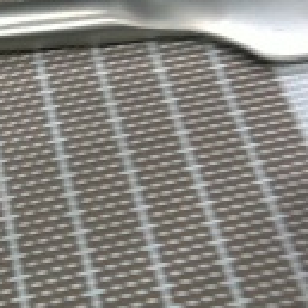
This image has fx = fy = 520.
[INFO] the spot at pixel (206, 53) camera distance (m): 0.119
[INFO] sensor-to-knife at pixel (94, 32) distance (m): 0.113
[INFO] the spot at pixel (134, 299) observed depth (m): 0.095
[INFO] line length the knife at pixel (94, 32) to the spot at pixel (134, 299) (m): 0.057
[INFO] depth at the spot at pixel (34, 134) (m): 0.105
